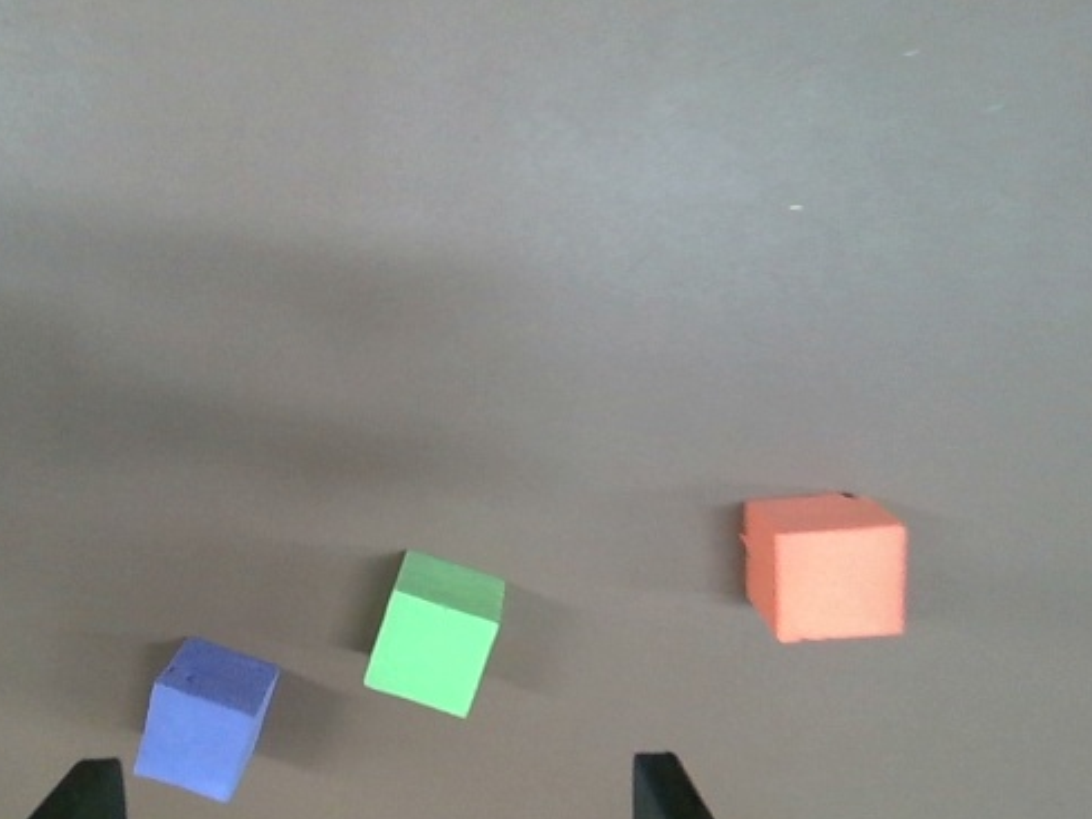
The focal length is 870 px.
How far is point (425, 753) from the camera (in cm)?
54.2
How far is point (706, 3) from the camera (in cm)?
41.8
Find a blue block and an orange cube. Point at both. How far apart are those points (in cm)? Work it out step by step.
Blue block: pixel (213, 695), depth ≈ 48.3 cm
Orange cube: pixel (827, 554), depth ≈ 42.3 cm
Difference across the image ≈ 32.9 cm
Depth difference = 48.3 - 42.3 = 6.0 cm
Distance = √(difference across the image² + depth difference²) = √(32.9² + 6.0²) = 33.4 cm
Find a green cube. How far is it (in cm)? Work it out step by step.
Pixel: (445, 605)
Edges: (415, 700), (459, 567)
Span in the image = √((459 - 415)² + (700 - 567)²) = 140 px
Physical span ≈ 7.8 cm
Depth = focal length · physical span / span in the image = 870 · 7.8 / 140 = 48.5 cm
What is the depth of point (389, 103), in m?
0.443
